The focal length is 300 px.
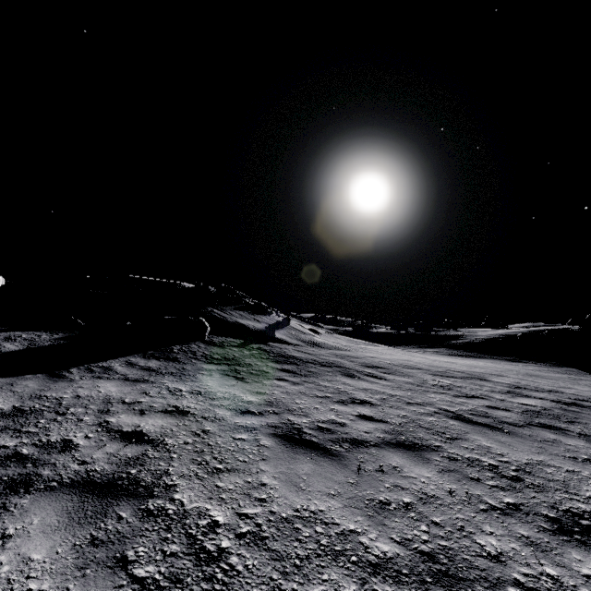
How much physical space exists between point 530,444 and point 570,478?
1.19m

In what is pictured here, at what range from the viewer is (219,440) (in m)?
4.34

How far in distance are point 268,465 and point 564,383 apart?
1430cm

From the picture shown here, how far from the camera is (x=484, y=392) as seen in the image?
30.6 ft

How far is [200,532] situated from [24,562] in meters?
1.24

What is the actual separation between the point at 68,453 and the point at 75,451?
0.08 meters

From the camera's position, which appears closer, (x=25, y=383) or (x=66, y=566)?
(x=66, y=566)

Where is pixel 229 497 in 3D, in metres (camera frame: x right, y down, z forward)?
(-0.69, 2.12, 3.11)

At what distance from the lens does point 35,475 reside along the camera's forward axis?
314cm

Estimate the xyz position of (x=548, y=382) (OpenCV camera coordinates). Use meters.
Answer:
(10.40, 3.58, 12.12)

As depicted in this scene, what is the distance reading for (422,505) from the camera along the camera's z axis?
3.30m

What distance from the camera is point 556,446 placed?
5.44 metres

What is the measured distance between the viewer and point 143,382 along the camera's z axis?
22.1ft

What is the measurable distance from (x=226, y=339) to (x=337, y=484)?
10.5 m

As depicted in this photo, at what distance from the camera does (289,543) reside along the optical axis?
2.59 meters

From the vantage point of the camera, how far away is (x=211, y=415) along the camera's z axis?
5234 millimetres

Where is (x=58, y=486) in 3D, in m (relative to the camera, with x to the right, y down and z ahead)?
(-2.41, 1.94, 3.01)

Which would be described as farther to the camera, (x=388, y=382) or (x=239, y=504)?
(x=388, y=382)

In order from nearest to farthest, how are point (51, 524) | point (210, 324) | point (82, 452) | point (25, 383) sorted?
1. point (51, 524)
2. point (82, 452)
3. point (25, 383)
4. point (210, 324)

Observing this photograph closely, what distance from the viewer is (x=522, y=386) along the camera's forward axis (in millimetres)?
10859

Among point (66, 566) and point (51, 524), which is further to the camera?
point (51, 524)

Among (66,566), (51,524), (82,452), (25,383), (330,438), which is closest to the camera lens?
(66,566)

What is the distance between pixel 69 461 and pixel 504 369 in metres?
17.5
